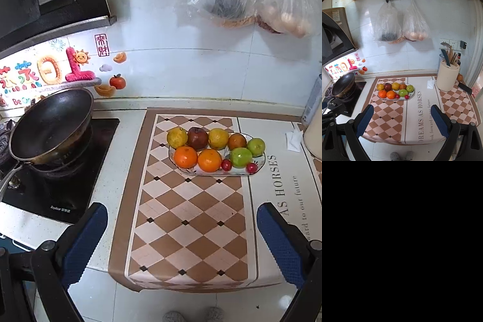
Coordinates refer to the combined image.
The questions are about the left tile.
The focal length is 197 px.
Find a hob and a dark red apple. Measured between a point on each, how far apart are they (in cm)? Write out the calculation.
Hob: pixel (52, 183), depth ~ 49.8 cm
Dark red apple: pixel (197, 137), depth ~ 53.3 cm
Offset across the image ~ 45.9 cm
Depth offset = 53.3 - 49.8 = 3.5 cm
Straight-line distance = sqrt(offset across the image**2 + depth offset**2) = sqrt(45.9**2 + 3.5**2) = 46.0 cm
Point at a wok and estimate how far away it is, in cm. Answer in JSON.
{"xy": [52, 129], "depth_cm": 56.5}
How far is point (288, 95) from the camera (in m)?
0.64
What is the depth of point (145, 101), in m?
0.70
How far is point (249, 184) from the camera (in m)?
0.50
